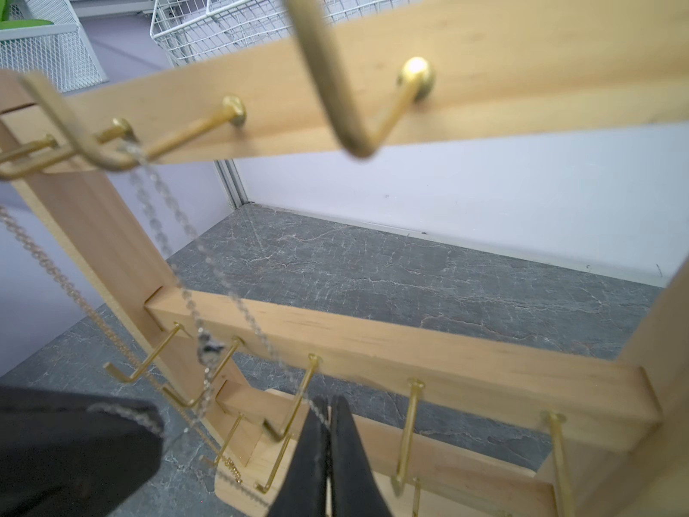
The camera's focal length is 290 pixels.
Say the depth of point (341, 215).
22 in
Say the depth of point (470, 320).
13 in
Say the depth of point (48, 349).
16 in
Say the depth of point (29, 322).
17 in
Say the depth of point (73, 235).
4 in
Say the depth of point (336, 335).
4 in
